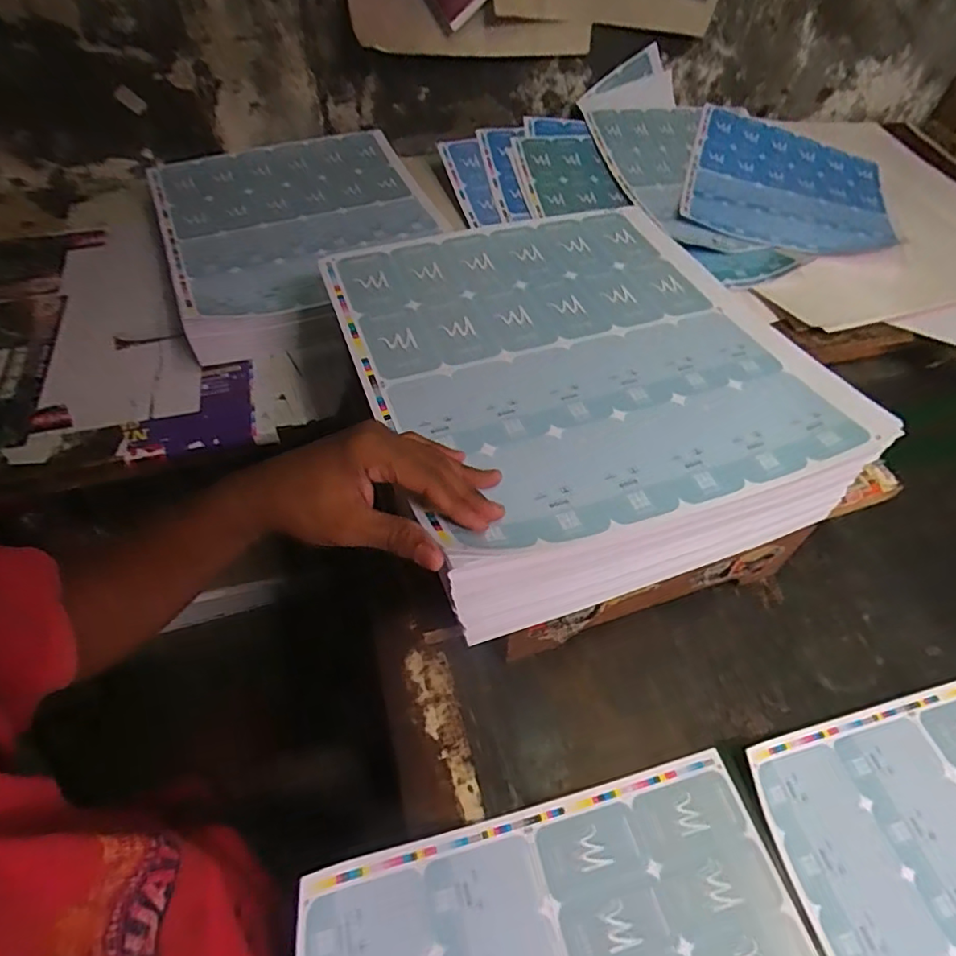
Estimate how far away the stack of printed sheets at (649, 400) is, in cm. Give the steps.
Edge pixels: (446, 587), (899, 421)
Actual size ≈ 45.9 cm
Apparent size = √((899 - 446)² + (587 - 421)²) = 482 px
Focal length ≈ 580 px
Depth = focal length · actual size / apparent size = 580 · 45.9 / 482 = 55.2 cm
